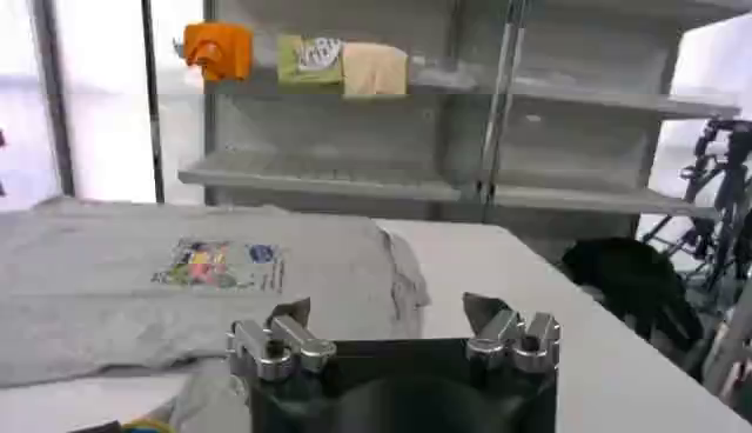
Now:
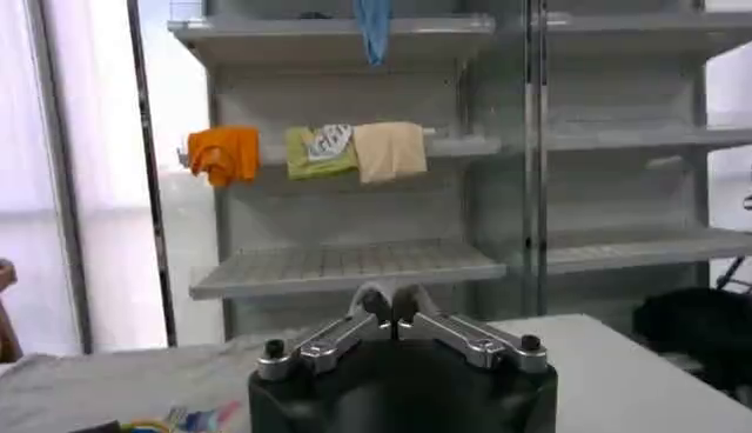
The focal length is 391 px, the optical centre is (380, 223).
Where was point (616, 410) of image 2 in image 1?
[490, 275]
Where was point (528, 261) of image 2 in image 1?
[479, 191]
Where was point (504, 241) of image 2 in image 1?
[465, 173]
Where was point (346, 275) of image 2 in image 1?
[320, 180]
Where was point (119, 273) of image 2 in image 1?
[105, 154]
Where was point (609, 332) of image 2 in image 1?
[512, 238]
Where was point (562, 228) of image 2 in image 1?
[521, 170]
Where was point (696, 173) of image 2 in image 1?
[648, 139]
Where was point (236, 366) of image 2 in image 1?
[226, 223]
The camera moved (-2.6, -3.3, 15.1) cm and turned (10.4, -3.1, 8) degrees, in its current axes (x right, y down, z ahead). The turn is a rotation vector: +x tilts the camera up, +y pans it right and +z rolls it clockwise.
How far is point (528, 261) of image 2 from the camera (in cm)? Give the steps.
In image 1: (479, 191)
Lens distortion: small
Corrected for the turn = (479, 191) rotated by (-10.4, 3.1, -8) degrees = (501, 247)
Parallax in x = 501 - 528 = -27 px
Pixels from centre = 501 - 380 = 121 px
Depth = (focal length × move right - pixels from centre × move ahead) / parallax = (391 × (-2.6) - 121 × 15.1) / (-27) = (-1016.6 - 1827.1) / (-27) = -2843.7 / (-27) = 105.3 cm
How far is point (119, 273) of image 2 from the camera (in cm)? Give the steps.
In image 1: (105, 154)
Lens distortion: small
Corrected for the turn = (105, 154) rotated by (-10.4, 3.1, -8) degrees = (135, 262)
Parallax in x = 135 - 119 = 16 px
Pixels from centre = 135 - 380 = -245 px
Depth = (focal length × move right - pixels from centre × move ahead) / parallax = (391 × (-2.6) - (-245) × 15.1) / 16 = (-1016.6 - (-3699.5)) / 16 = 2682.9 / 16 = 167.7 cm
